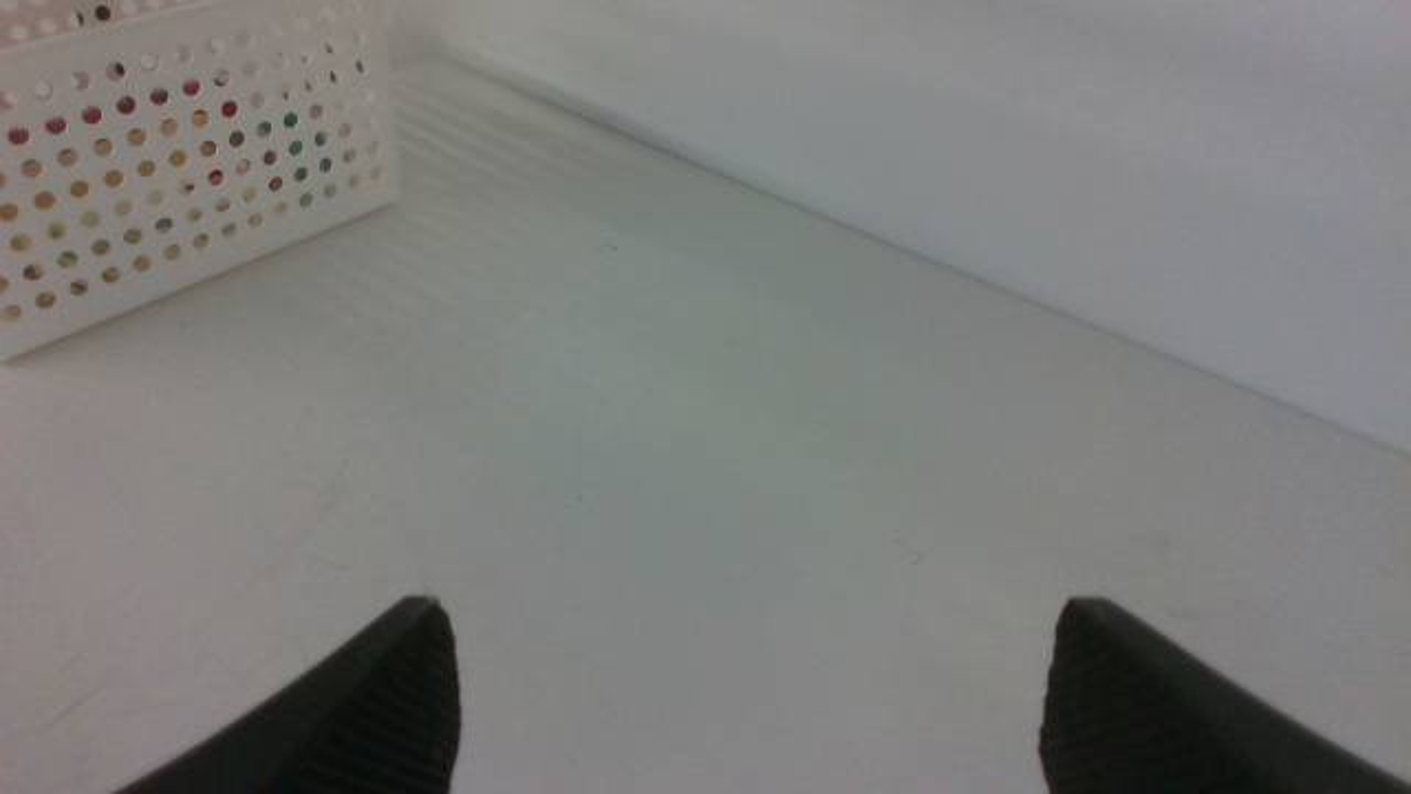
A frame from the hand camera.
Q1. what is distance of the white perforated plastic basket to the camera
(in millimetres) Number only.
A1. 491

